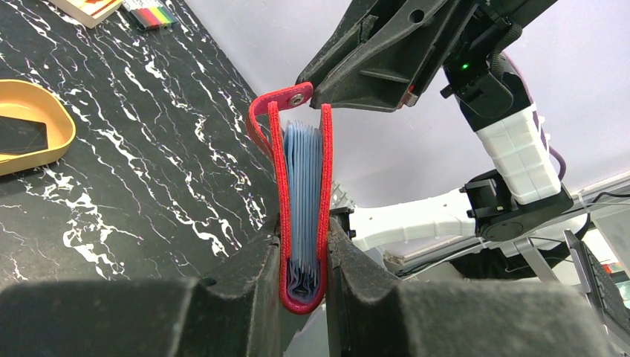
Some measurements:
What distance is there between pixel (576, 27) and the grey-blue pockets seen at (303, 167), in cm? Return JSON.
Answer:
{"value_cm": 68.4}
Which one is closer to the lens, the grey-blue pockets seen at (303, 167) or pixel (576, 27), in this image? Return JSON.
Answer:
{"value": "grey-blue pockets seen at (303, 167)"}
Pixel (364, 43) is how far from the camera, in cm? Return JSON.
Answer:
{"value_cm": 19.3}
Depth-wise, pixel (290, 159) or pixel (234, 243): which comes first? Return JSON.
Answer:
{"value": "pixel (290, 159)"}
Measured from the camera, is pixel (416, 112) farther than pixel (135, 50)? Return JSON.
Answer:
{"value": true}
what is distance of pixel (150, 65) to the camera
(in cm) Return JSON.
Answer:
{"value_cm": 60.6}
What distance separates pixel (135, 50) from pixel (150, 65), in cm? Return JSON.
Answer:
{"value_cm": 3.6}
